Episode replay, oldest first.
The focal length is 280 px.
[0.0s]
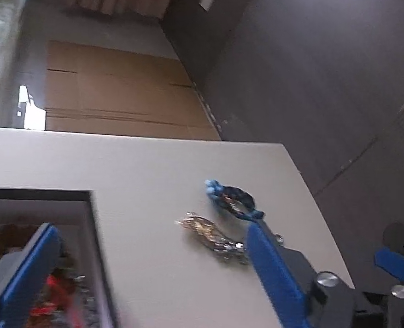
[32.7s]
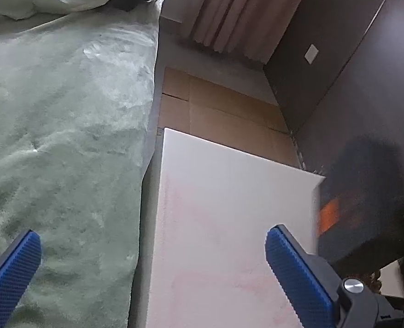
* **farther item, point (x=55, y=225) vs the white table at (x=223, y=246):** white table at (x=223, y=246)
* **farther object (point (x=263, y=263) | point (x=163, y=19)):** point (x=163, y=19)
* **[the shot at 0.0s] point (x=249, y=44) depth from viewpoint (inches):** 40.3
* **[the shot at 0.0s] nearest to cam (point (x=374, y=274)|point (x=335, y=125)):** point (x=374, y=274)
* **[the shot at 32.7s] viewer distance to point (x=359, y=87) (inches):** 39.7
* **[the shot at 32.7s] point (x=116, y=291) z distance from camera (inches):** 8.7
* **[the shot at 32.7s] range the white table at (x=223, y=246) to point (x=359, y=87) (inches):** 40.5
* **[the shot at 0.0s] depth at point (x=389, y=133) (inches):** 24.0
